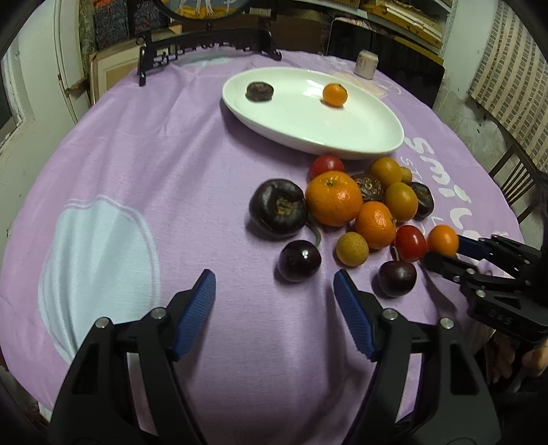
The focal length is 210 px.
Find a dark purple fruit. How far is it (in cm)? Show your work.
Location: (299, 262)
Endpoints: (283, 277), (314, 246)
Apparent span = sqrt((314 - 283)^2 + (277 - 246)^2) = 44 px
Real span: about 2.7 cm
Distance = focal length * real span / apparent span = 210 * 2.7 / 44 = 12.9 cm
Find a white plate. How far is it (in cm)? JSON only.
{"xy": [364, 128], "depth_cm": 26.6}
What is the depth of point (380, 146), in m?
0.235
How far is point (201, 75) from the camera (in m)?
0.352
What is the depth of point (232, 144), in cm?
21.2
